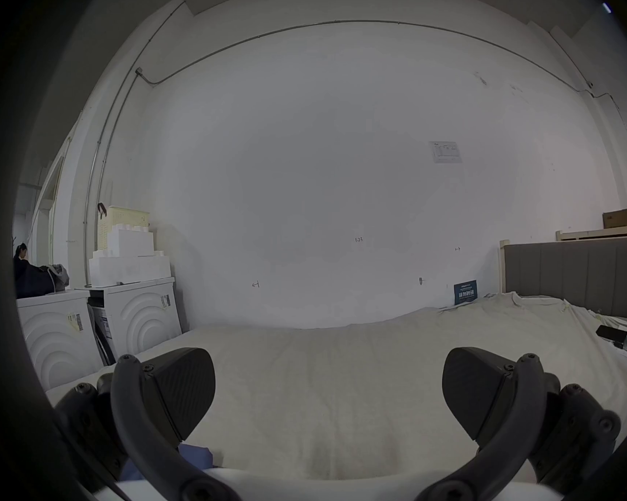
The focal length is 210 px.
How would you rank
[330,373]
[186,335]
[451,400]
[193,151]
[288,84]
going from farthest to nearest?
[193,151] → [288,84] → [186,335] → [330,373] → [451,400]

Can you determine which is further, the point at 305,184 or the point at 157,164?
the point at 157,164

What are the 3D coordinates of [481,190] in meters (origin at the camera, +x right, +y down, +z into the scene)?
(1.101, -0.398, 1.021)

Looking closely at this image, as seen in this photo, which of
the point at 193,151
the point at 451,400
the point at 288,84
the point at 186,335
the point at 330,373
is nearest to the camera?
the point at 451,400

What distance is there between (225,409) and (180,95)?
8.080ft

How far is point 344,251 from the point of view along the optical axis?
1153 millimetres

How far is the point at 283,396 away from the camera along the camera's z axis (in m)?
0.486

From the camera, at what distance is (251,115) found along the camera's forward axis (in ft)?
4.120

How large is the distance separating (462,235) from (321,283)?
91.8 centimetres

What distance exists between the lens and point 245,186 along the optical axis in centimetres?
124.9

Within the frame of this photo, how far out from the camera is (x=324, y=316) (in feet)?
3.803

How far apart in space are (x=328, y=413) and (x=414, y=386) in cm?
24.2

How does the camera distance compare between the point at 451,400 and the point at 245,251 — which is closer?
the point at 451,400

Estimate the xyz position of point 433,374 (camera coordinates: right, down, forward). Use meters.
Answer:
(0.340, 0.363, 0.461)

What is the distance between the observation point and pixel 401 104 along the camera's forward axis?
1101 mm

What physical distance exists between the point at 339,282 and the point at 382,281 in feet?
0.812

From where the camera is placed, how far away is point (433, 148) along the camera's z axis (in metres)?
1.075

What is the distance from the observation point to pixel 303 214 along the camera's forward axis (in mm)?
1191

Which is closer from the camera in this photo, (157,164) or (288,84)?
(288,84)

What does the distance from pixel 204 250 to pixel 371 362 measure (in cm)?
121.8

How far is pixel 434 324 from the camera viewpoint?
806 mm

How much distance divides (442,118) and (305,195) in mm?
1122

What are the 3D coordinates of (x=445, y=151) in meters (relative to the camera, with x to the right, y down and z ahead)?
(0.848, -0.648, 1.063)
